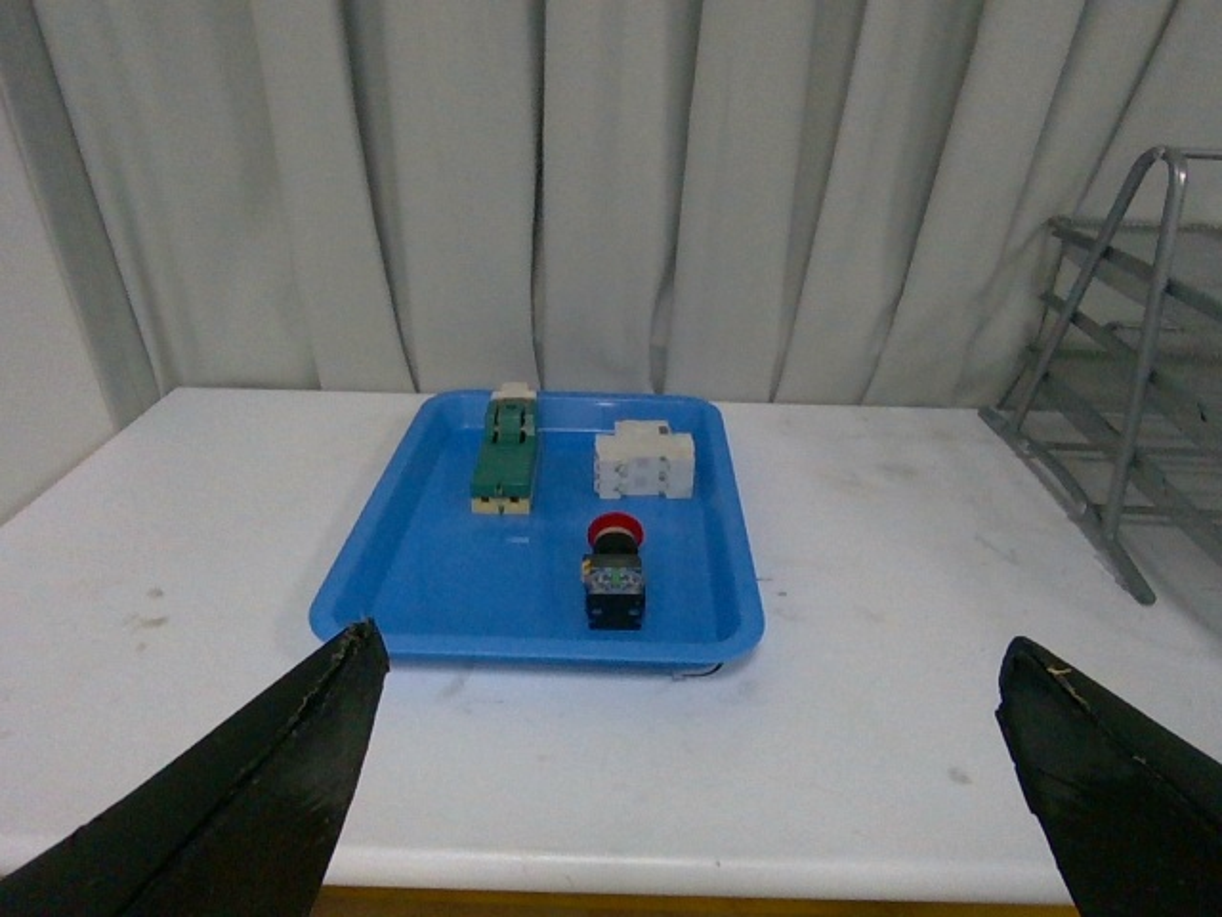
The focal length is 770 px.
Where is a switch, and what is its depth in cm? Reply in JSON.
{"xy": [505, 470], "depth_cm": 57.2}
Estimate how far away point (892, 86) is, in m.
0.560
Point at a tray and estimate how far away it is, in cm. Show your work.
Pixel: (440, 575)
Endpoints: (359, 519), (750, 539)
Span in the image = √((750 - 359)² + (539 - 519)²) = 392 px
Real span ≈ 26.1 cm
Distance from the camera = focal length · real span / span in the image = 770 · 26.1 / 392 = 51.3 cm
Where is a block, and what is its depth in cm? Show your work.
Pixel: (642, 463)
Endpoints: (594, 459), (694, 459)
Span in the image = 694 - 594 = 100 px
Real span ≈ 7.5 cm
Distance from the camera = focal length · real span / span in the image = 770 · 7.5 / 100 = 57.8 cm
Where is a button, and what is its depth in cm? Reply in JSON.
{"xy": [615, 568], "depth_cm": 47.1}
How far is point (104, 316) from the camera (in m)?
0.663
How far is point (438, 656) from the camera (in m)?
0.414
